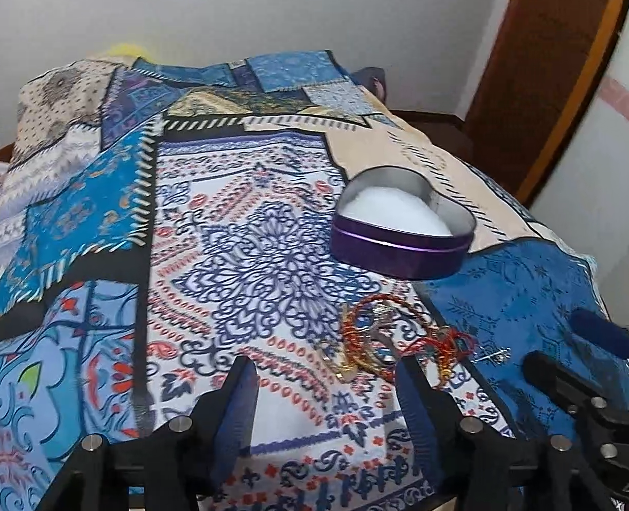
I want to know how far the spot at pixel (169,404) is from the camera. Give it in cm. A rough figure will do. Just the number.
10
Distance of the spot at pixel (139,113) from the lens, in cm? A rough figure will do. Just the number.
37
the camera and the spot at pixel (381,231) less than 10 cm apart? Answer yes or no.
No.
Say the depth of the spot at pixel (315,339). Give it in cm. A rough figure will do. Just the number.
16
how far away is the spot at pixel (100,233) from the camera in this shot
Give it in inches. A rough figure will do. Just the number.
7
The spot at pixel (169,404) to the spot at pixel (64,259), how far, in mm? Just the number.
133
